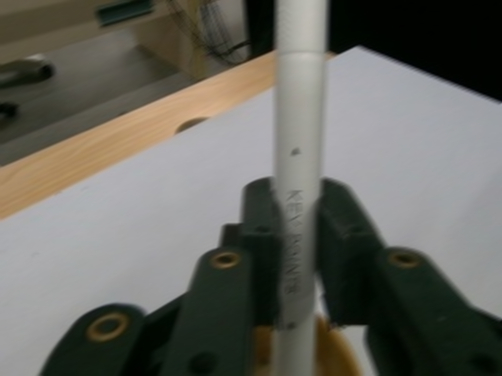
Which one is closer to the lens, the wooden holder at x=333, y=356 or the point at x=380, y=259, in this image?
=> the point at x=380, y=259
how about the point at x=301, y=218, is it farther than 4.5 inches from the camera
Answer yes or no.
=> no
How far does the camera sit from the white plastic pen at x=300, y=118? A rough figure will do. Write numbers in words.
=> three inches
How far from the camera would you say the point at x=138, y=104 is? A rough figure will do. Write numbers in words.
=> fifty-eight inches
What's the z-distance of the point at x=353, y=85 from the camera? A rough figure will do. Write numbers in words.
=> fifteen inches
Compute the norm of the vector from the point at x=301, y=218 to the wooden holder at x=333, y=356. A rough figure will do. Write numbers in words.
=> two inches
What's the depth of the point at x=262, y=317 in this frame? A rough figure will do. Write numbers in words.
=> three inches
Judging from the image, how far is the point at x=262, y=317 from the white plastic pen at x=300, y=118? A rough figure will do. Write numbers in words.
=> two inches
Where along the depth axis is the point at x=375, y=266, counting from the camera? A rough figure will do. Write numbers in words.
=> three inches
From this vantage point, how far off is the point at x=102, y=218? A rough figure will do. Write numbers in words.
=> ten inches
